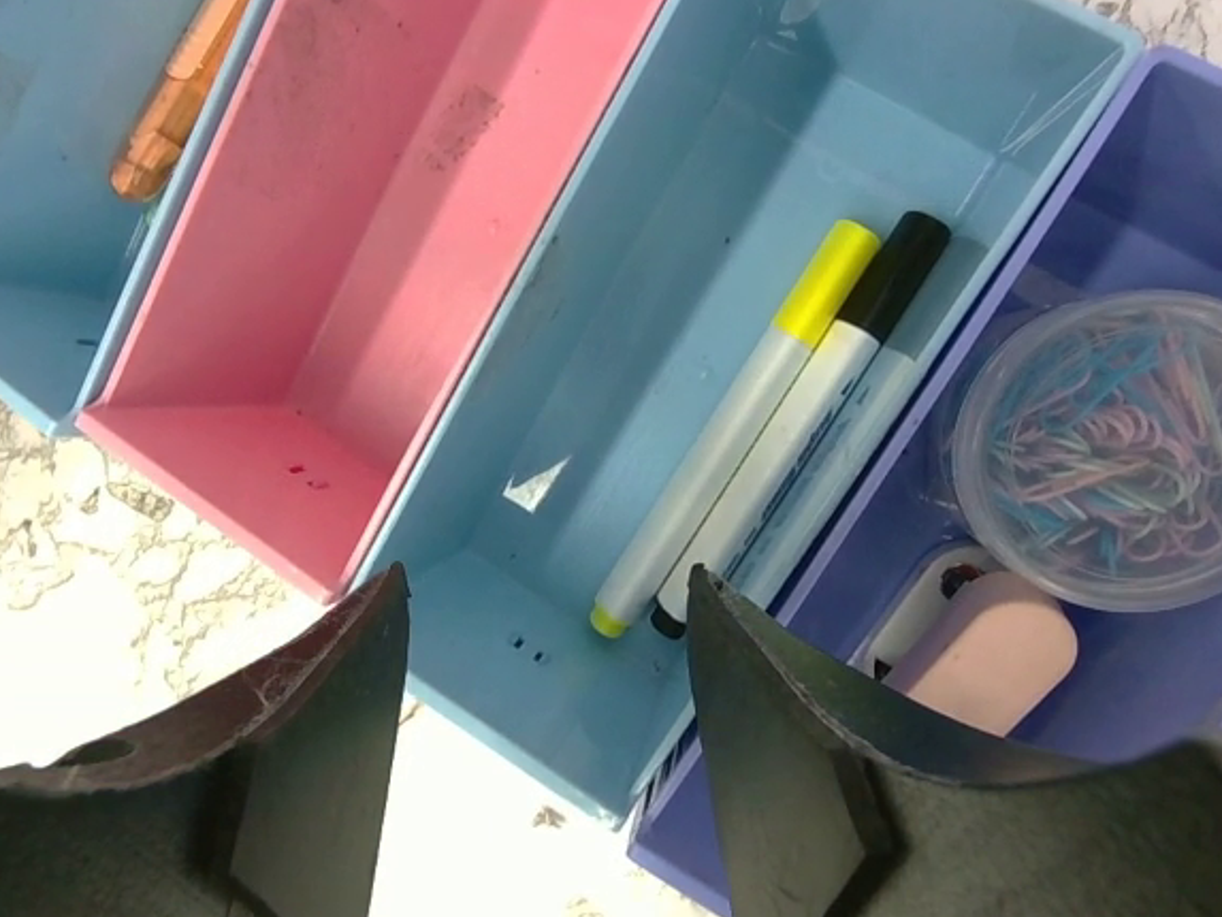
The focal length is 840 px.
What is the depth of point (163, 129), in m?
0.232
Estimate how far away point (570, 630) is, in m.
0.228
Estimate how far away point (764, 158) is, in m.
0.211
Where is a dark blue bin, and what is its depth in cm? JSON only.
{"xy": [1142, 214], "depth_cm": 18.3}
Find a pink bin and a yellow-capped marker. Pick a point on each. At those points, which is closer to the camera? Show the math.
Pink bin: pixel (416, 107), depth ≈ 22.9 cm
Yellow-capped marker: pixel (805, 316), depth ≈ 20.2 cm
Comparison: 20.2 < 22.9
Closer: yellow-capped marker
